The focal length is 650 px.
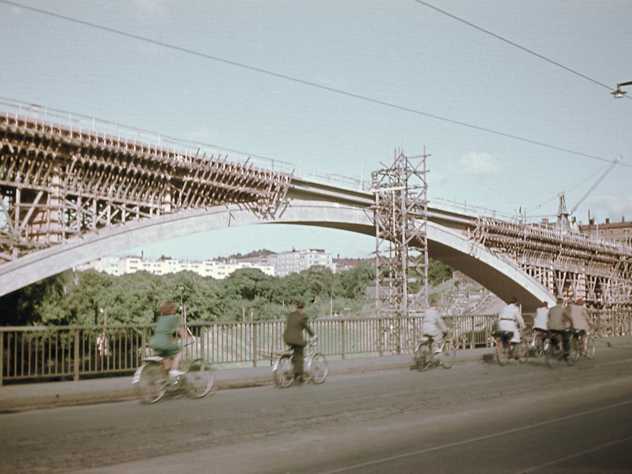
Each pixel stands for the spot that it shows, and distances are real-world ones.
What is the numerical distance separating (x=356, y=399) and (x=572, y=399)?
12.0 feet

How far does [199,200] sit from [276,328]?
2133cm

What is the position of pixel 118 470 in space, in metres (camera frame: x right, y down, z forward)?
(-1.83, 2.17, 6.03)

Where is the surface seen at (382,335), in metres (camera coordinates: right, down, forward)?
(2.18, 3.22, 21.48)

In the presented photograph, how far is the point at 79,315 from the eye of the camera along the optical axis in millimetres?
45441

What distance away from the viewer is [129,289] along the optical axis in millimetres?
60928

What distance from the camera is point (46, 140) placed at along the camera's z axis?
28.7 m

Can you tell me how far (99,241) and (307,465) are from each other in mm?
27634

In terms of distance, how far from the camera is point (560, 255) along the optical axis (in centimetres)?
6700

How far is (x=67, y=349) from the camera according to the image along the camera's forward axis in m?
15.2

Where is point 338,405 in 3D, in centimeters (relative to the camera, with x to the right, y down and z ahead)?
(36, 270, 1048)

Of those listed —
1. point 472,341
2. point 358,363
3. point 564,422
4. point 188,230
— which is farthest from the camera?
point 188,230

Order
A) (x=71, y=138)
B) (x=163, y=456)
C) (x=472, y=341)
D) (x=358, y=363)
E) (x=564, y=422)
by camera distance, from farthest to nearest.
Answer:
(x=71, y=138), (x=472, y=341), (x=358, y=363), (x=564, y=422), (x=163, y=456)

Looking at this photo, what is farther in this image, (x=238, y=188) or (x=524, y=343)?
(x=238, y=188)

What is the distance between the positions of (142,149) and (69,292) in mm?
16135

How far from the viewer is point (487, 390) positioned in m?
12.5

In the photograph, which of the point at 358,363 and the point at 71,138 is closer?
the point at 358,363

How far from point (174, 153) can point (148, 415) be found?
26537mm

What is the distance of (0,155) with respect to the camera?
2754cm

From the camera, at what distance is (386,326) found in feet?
72.4

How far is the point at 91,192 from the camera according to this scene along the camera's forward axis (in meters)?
31.6

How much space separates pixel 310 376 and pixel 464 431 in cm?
589

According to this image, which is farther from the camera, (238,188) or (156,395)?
(238,188)
